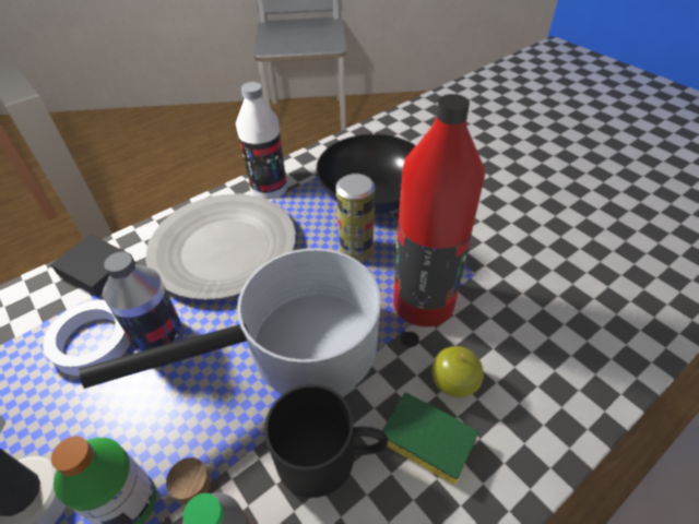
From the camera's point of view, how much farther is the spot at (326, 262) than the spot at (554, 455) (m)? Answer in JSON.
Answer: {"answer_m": 0.105}
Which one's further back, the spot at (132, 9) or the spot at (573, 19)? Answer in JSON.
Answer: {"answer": "spot at (132, 9)"}
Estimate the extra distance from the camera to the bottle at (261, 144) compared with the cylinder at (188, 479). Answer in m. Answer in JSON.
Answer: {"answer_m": 0.258}
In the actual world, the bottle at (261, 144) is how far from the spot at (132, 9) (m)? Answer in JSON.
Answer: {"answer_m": 2.238}
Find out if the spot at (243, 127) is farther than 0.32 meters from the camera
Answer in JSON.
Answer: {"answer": true}
